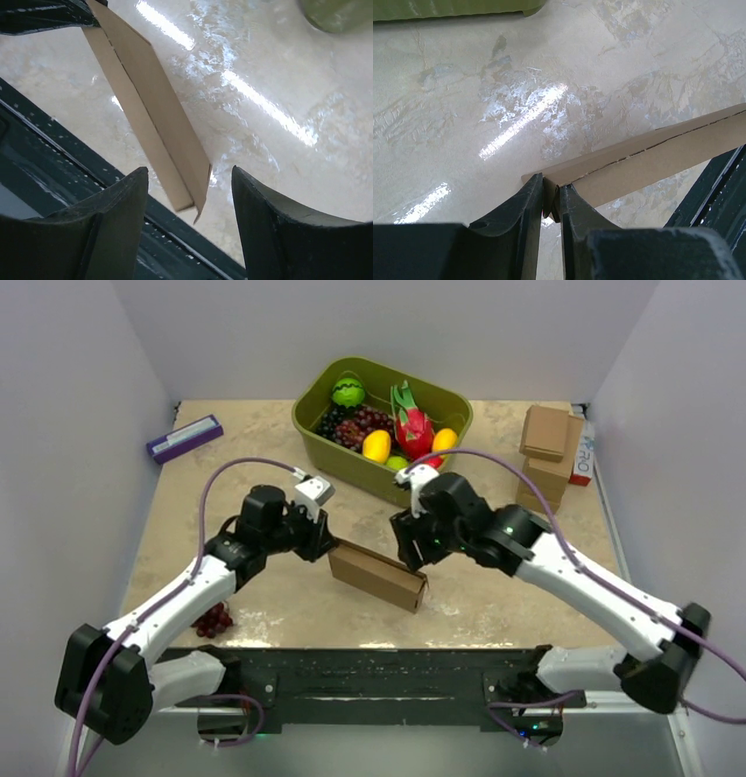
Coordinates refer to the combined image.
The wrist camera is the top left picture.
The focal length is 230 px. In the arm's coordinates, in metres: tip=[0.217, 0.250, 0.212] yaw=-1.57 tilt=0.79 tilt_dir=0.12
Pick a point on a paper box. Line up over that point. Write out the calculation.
Paper box: pixel (142, 100)
Spot straight below the gripper: (206, 143)
Error right in the image ~ -0.047 m
Error up in the image ~ 0.051 m
Image right, in the arm's axes = (cos(yaw), sin(yaw)) = (cos(-1.57), sin(-1.57)) = (0.001, -1.000)
Image up, in the arm's axes = (-sin(yaw), cos(yaw)) = (1.000, 0.001)
Move = error right * image right + error up * image up = -0.047 * (0.001, -1.000) + 0.051 * (1.000, 0.001) = (0.051, 0.047) m
Target = tip + move = (0.217, 0.250) + (0.051, 0.047) = (0.268, 0.297) m
Length of the move = sqrt(0.051**2 + 0.047**2) = 0.069 m
Lined up to begin with (within 0.02 m)? 0.069 >= 0.02, so no
